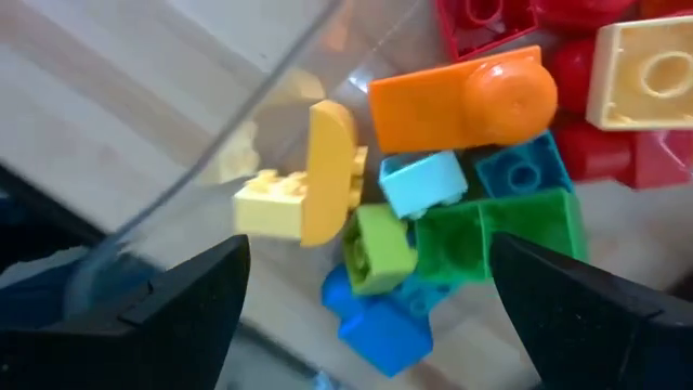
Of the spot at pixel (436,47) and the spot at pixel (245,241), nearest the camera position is the spot at pixel (245,241).
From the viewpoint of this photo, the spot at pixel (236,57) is 17.6 cm away.
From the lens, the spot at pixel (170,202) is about 20.9 cm away.
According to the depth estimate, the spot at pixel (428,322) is 18.3 cm from the camera.
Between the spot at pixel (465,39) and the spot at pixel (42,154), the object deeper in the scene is the spot at pixel (42,154).
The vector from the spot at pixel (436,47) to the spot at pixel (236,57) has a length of 9.7 cm.
